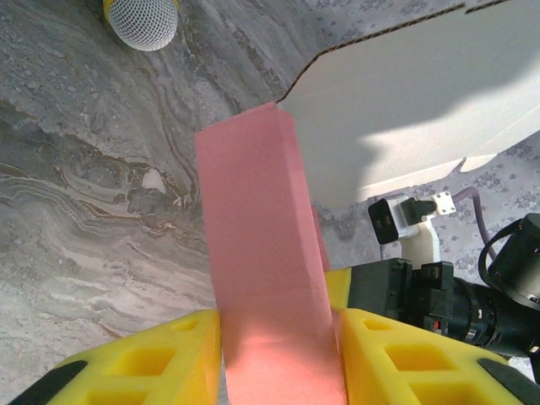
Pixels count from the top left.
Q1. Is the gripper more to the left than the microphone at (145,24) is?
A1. No

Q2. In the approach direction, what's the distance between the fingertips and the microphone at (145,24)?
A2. The microphone at (145,24) is 19.4 cm ahead.

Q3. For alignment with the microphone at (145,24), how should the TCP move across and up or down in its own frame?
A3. The gripper should go 9.5 cm to the left and 8.5 cm up.

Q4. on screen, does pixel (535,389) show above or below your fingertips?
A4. Pixel (535,389) appears below the fingertips in the photo.

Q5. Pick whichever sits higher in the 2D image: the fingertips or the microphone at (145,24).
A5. The microphone at (145,24) is higher in the 2D image.

